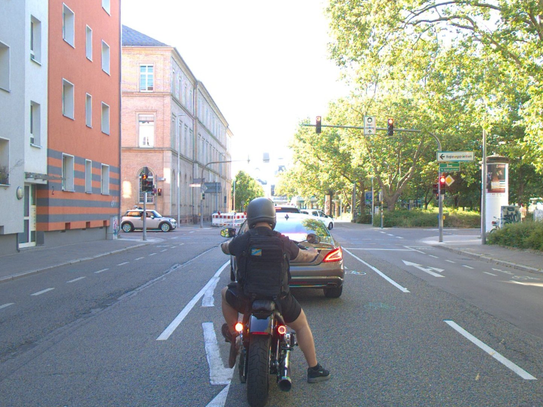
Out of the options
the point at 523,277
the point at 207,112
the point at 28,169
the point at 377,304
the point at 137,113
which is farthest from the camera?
the point at 207,112

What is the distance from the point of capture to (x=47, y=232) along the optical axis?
22.4 metres

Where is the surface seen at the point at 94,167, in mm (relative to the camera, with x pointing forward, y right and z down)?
(27383, -7856, -1503)

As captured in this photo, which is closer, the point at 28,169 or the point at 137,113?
the point at 28,169

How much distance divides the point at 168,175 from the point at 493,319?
136 ft

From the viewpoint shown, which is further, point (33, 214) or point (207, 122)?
point (207, 122)

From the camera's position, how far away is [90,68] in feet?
87.7

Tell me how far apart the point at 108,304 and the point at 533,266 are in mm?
11999

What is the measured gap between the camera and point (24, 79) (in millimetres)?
19973

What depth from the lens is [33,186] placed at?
22.0 m

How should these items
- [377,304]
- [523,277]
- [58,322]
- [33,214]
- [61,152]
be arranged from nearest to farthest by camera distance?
[58,322] < [377,304] < [523,277] < [33,214] < [61,152]

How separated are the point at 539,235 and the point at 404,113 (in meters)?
29.8

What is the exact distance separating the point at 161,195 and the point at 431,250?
2872cm

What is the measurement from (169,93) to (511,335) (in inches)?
1712

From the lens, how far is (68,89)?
81.4 feet

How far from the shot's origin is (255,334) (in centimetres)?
445

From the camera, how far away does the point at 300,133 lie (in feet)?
243

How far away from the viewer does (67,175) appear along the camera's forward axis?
24799mm

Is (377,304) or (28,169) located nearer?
(377,304)

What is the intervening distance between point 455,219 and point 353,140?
44.0ft

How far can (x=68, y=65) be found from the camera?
24117 mm

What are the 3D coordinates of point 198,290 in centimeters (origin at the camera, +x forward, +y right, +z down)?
(1162, -138, 159)

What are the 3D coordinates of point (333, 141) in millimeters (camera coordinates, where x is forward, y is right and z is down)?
(70025, 7235, -6839)
